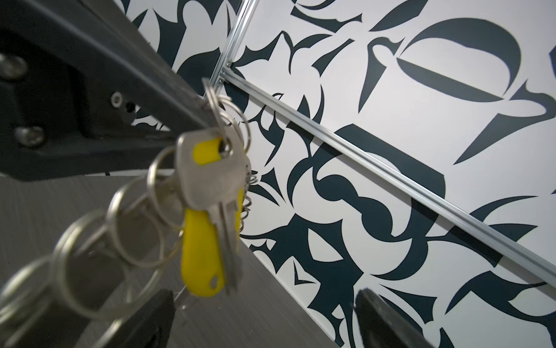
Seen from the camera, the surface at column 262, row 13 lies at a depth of 70 centimetres.
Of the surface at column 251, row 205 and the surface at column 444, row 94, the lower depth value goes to the surface at column 444, row 94.
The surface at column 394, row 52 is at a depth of 53 centimetres.
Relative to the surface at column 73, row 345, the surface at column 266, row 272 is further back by 57 centimetres.
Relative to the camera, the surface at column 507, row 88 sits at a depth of 44 centimetres.
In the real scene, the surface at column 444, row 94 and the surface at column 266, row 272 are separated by 61 centimetres, point to point.
